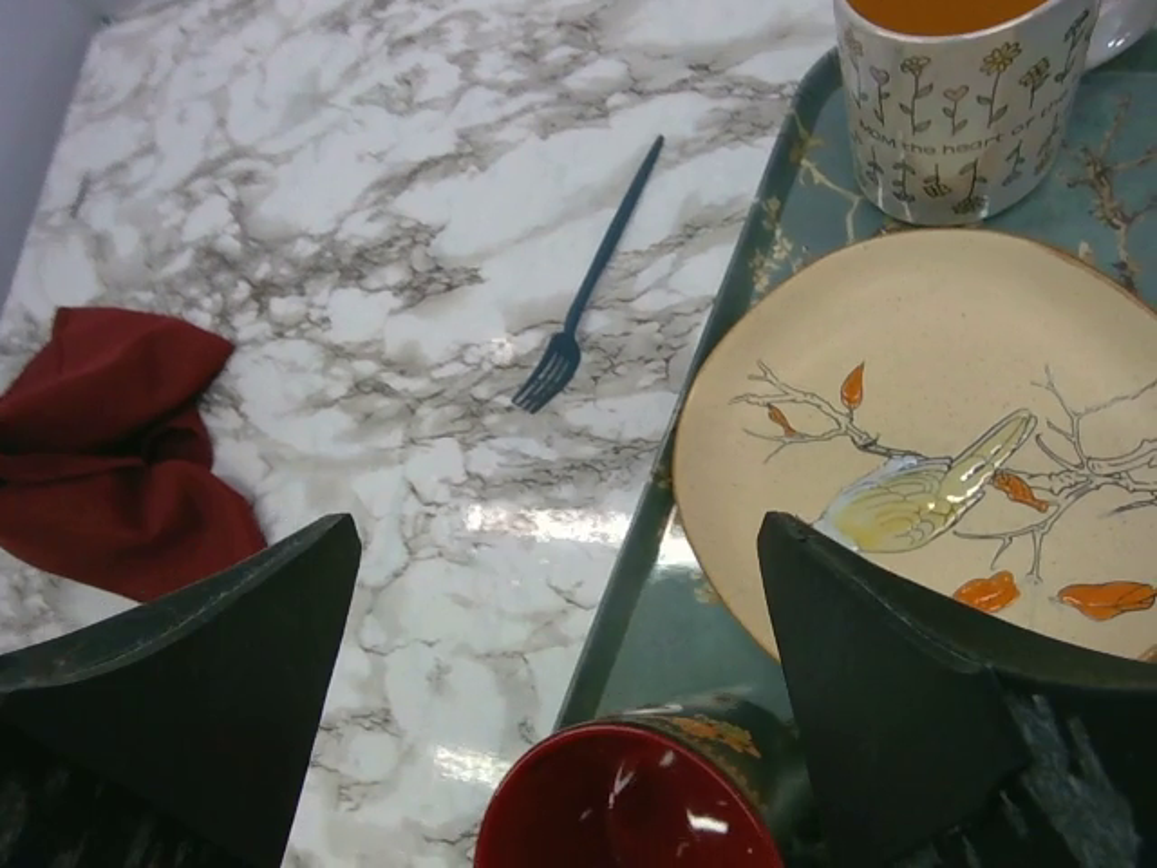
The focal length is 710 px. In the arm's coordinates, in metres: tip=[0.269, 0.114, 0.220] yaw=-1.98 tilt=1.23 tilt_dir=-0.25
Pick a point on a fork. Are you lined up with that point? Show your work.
Fork: pixel (555, 369)
Going straight down, the gripper lands at: (736, 603)
Offset right in the picture ≈ -0.098 m
Offset up in the picture ≈ 0.136 m
Picture right, in the arm's axes = (cos(yaw), sin(yaw)) = (cos(-1.98), sin(-1.98)) = (-0.398, -0.917)
Picture up, in the arm's axes = (-sin(yaw), cos(yaw)) = (0.917, -0.398)
Move = offset right × picture right + offset up × picture up = -0.098 × (-0.398, -0.917) + 0.136 × (0.917, -0.398) = (0.164, 0.036) m
New position = tip + move = (0.269, 0.114) + (0.164, 0.036) = (0.433, 0.150) m
Distance to move = √(0.164² + 0.036²) = 0.168 m
Lined up (within 0.02 m)? 0.168 ≥ 0.02, so no
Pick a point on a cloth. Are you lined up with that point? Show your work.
Cloth: pixel (114, 505)
Going straight down, the gripper lands at: (736, 603)
Offset right in the picture ≈ -0.387 m
Offset up in the picture ≈ 0.075 m
Picture right, in the arm's axes = (cos(yaw), sin(yaw)) = (cos(-1.98), sin(-1.98)) = (-0.398, -0.917)
Picture up, in the arm's axes = (-sin(yaw), cos(yaw)) = (0.917, -0.398)
Move = offset right × picture right + offset up × picture up = -0.387 × (-0.398, -0.917) + 0.075 × (0.917, -0.398) = (0.223, 0.325) m
New position = tip + move = (0.269, 0.114) + (0.223, 0.325) = (0.492, 0.439) m
Distance to move = √(0.223² + 0.325²) = 0.394 m
Lined up (within 0.02 m)? 0.394 ≥ 0.02, so no
